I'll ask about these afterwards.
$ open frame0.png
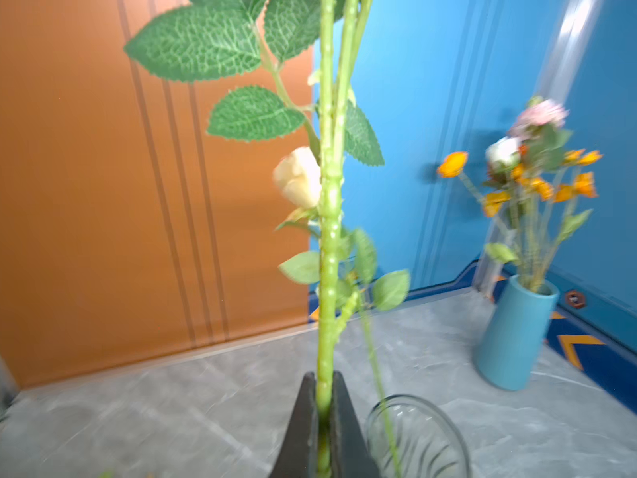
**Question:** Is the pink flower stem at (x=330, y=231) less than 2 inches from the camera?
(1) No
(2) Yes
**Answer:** (1) No

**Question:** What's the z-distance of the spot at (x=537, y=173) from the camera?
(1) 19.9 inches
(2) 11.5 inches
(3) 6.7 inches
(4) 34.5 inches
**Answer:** (1) 19.9 inches

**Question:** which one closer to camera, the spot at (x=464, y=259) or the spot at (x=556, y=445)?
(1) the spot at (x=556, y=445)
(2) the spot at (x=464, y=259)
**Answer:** (1) the spot at (x=556, y=445)

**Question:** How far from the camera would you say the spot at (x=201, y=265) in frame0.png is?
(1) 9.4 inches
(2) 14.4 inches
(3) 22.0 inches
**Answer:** (3) 22.0 inches

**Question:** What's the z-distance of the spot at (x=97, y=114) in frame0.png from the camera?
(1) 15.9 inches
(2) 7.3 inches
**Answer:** (1) 15.9 inches

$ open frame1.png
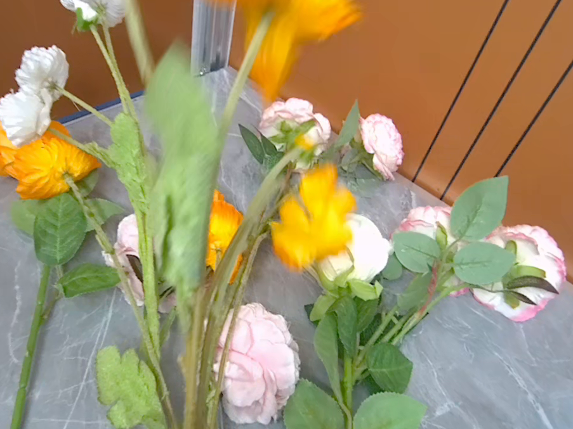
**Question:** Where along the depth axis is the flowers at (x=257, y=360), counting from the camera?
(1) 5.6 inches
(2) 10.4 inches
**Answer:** (2) 10.4 inches

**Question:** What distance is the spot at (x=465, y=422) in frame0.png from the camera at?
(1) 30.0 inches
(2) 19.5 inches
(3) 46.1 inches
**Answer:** (2) 19.5 inches

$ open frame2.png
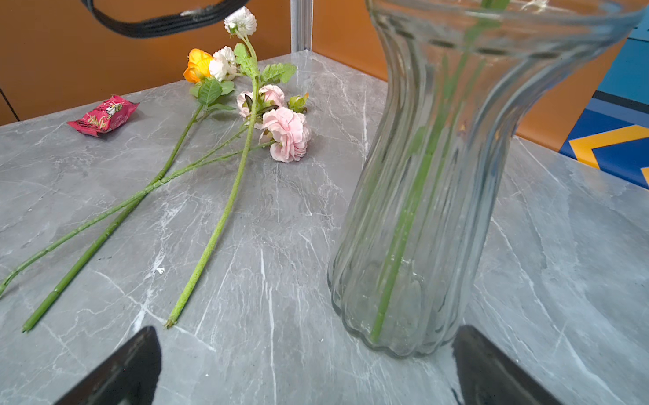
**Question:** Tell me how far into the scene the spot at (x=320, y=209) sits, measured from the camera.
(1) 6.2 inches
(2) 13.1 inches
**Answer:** (2) 13.1 inches

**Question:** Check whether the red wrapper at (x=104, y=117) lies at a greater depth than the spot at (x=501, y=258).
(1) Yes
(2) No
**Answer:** (1) Yes

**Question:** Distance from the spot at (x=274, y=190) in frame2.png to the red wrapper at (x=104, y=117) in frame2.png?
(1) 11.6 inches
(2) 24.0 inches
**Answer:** (1) 11.6 inches

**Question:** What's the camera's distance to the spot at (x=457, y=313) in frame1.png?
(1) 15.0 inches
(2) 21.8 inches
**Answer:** (1) 15.0 inches

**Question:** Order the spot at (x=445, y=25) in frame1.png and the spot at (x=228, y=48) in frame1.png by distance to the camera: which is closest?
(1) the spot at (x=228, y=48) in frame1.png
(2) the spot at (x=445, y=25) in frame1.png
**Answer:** (2) the spot at (x=445, y=25) in frame1.png

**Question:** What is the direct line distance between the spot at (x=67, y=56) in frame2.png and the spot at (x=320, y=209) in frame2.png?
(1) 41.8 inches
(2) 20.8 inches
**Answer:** (2) 20.8 inches

